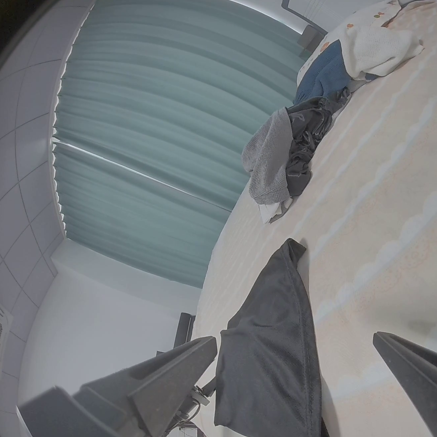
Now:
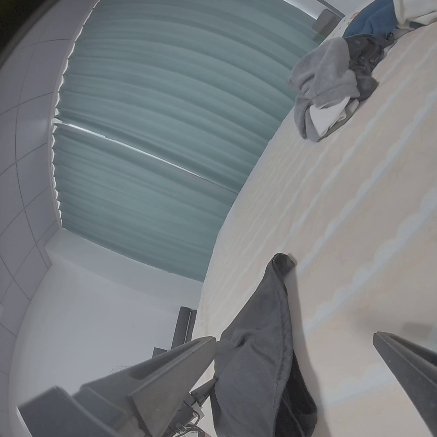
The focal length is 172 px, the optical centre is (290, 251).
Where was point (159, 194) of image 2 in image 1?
[157, 211]
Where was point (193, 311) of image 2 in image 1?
[193, 317]
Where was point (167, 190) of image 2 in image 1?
[165, 207]
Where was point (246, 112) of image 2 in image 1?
[234, 134]
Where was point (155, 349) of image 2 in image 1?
[158, 353]
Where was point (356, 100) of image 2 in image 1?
[288, 199]
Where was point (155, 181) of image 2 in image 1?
[153, 199]
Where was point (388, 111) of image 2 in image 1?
[298, 235]
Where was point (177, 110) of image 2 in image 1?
[168, 134]
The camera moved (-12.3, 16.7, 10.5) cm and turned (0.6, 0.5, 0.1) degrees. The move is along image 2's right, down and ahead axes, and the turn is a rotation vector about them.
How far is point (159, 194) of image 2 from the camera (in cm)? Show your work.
Match in image 1: (157, 211)
Lens distortion: too large to triangulate
Depth ≈ 148.0 cm
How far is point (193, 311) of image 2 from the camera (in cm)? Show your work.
Match in image 1: (193, 317)
Lens distortion: too large to triangulate
Depth ≈ 219.1 cm
